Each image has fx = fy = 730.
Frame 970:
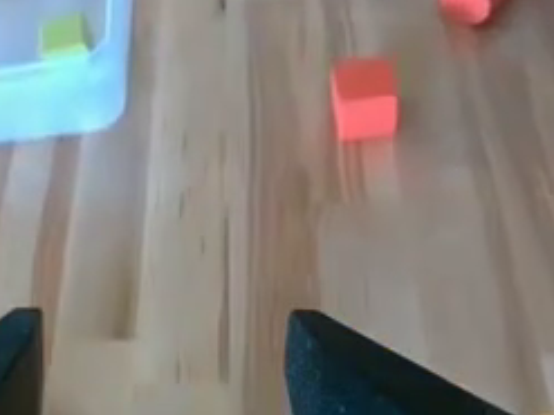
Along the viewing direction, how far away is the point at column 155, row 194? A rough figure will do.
From where the picture was taken, the point at column 155, row 194 is about 40 cm away.

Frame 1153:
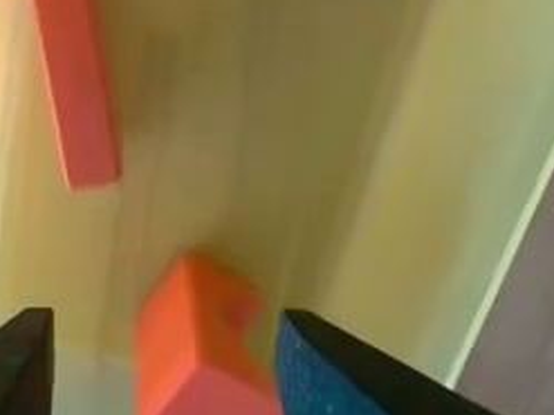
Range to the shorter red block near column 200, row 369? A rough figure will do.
Relative to the camera, the shorter red block near column 200, row 369 sits at a depth of 17 cm.

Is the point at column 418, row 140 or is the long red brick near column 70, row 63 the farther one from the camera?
Between the point at column 418, row 140 and the long red brick near column 70, row 63, the more distant from the lens is the point at column 418, row 140.

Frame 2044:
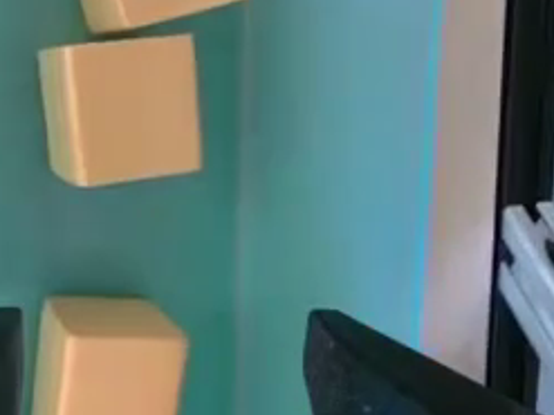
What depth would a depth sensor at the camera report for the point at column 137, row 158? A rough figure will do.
From where the picture was taken, the point at column 137, row 158 is about 16 cm away.

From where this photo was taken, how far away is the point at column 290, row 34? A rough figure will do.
The estimated depth of the point at column 290, row 34 from the camera is 21 cm.

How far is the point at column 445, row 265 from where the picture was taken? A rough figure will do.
The camera is separated from the point at column 445, row 265 by 25 cm.

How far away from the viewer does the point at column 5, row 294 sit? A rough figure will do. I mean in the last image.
The distance between the lens and the point at column 5, row 294 is 18 cm.

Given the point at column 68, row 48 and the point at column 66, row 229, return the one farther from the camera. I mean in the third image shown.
Given the point at column 68, row 48 and the point at column 66, row 229, the farther one from the lens is the point at column 66, row 229.

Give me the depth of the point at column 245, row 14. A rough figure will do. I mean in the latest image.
The scene depth at the point at column 245, row 14 is 20 cm.

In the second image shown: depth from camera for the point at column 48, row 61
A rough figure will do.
The point at column 48, row 61 sits 17 cm from the camera.

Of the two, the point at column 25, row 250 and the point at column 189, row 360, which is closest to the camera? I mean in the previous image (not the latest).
Between the point at column 25, row 250 and the point at column 189, row 360, the one that comes first in depth is the point at column 189, row 360.

